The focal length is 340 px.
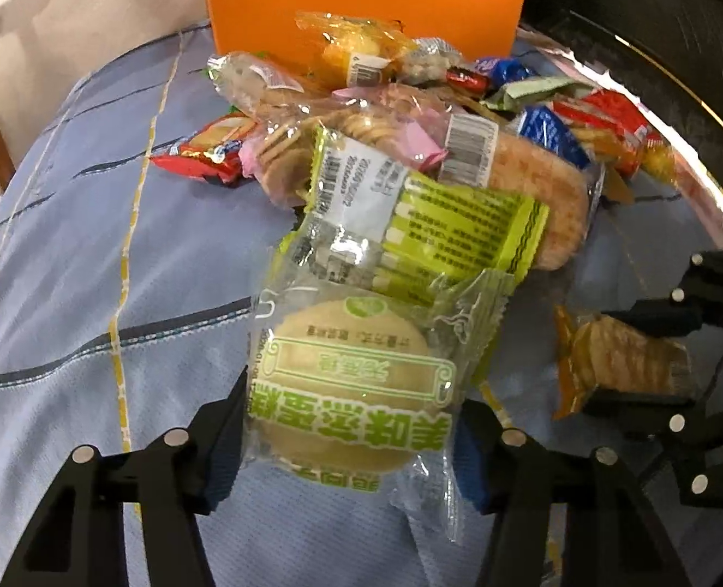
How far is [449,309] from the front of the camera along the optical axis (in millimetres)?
107

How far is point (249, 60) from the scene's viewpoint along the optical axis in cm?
16.2

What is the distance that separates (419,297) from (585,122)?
191 millimetres

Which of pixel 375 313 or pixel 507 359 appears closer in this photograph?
pixel 375 313

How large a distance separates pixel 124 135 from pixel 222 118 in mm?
125

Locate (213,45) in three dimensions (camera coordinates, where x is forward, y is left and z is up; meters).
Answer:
(0.333, 0.197, 0.339)

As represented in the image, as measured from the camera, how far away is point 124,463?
6.2 centimetres

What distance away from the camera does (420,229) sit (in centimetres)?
11.4

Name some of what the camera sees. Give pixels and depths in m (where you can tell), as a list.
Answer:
- orange container wall (365,0)
- round pale cake (348,366): 0.085 m
- blue striped cloth (75,311): 0.131 m

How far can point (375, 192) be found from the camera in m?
0.115

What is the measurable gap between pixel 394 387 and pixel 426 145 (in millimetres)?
96

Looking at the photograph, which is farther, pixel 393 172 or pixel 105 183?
pixel 105 183

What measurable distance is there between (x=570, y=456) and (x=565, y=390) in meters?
0.060

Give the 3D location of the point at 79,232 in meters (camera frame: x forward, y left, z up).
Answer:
(0.159, 0.181, 0.039)

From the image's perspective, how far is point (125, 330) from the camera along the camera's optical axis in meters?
0.130

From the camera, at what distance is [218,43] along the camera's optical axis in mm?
211

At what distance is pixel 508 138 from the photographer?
0.126 metres

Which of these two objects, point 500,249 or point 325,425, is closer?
point 325,425
